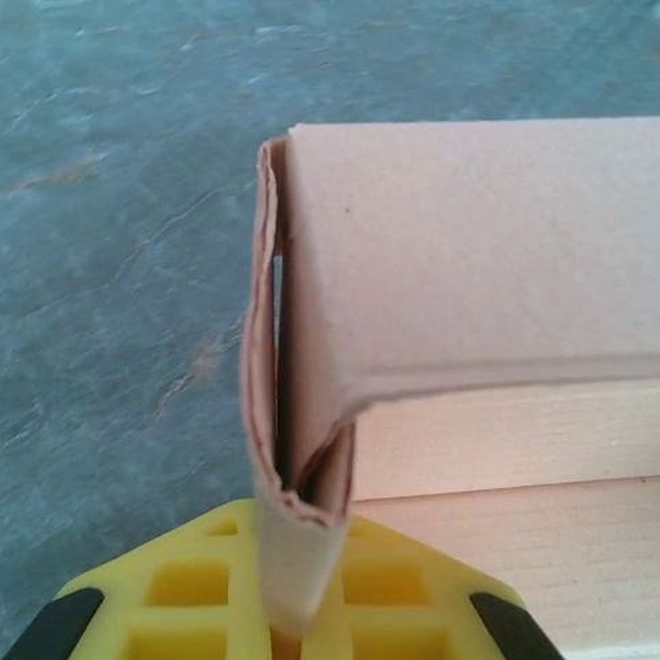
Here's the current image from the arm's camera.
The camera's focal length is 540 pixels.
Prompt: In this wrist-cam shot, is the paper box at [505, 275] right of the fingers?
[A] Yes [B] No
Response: A

